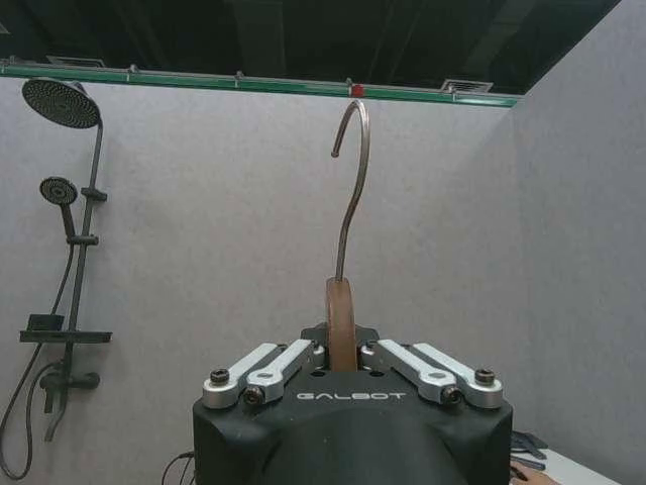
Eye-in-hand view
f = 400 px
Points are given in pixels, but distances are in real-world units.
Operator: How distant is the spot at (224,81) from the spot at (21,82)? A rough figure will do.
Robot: 200 cm.
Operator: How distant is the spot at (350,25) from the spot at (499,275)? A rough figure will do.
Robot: 305 cm.
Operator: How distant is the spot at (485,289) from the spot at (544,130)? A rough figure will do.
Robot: 68 cm.
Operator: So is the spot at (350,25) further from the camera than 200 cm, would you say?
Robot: Yes.
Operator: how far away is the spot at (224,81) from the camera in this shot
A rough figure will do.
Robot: 343 cm.
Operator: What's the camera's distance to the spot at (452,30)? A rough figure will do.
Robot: 365 cm.
